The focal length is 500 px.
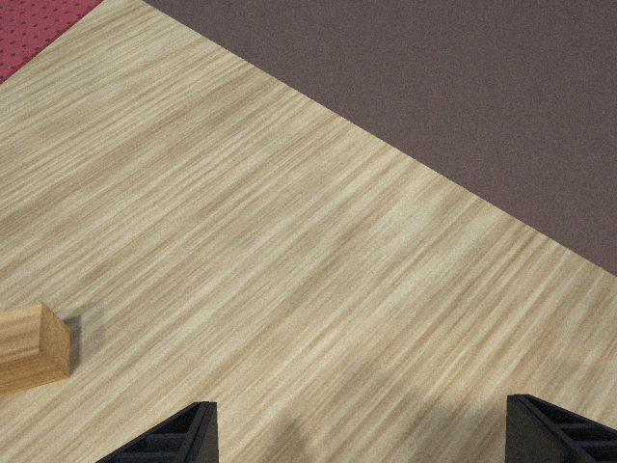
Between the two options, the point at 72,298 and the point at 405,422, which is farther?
the point at 72,298

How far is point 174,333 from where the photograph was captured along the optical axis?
0.195 meters

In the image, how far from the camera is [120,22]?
13.17 inches

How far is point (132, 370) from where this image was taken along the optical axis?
187 millimetres

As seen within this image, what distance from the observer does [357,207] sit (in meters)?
0.227

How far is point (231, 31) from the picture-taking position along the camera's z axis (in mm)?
1607

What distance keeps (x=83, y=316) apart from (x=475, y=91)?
1347 mm

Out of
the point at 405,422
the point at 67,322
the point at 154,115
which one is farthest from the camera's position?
the point at 154,115

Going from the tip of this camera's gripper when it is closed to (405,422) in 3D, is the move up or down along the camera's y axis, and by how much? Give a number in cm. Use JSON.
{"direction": "down", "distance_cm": 1.9}

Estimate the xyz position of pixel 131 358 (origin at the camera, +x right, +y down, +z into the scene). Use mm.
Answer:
(-68, 49, 190)

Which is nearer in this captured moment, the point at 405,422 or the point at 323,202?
the point at 405,422

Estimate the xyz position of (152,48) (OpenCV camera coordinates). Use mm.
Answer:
(-98, -115, 314)

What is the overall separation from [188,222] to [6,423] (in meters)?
0.103

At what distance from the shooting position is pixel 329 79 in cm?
142.8

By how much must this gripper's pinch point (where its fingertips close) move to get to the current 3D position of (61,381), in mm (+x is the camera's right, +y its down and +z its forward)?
(-105, 10, 74)

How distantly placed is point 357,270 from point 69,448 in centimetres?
12.4

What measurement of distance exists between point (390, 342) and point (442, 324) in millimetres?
22

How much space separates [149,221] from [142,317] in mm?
50

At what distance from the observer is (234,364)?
0.186 meters

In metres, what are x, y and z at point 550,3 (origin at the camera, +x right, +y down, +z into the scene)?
(0.776, -0.730, 1.590)

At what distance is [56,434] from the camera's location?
0.175 metres

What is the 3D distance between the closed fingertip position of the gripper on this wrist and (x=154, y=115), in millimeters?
219

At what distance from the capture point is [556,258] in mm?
205

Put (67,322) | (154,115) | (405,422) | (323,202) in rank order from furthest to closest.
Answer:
(154,115) → (323,202) → (67,322) → (405,422)

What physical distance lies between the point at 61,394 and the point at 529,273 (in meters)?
0.187
